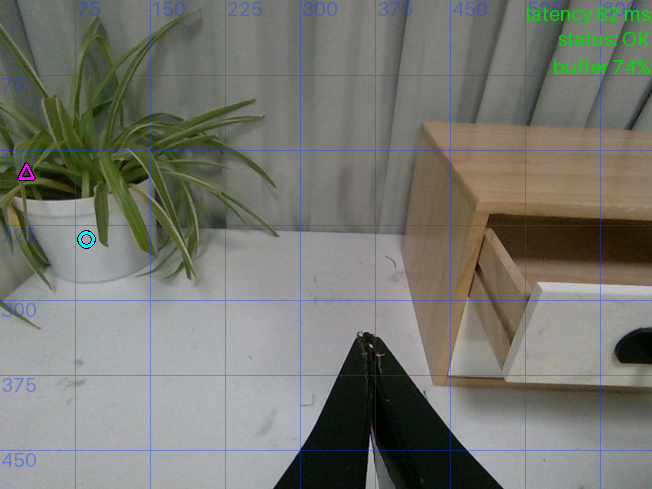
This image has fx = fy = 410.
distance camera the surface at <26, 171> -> 476 mm
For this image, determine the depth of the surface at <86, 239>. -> 512 mm
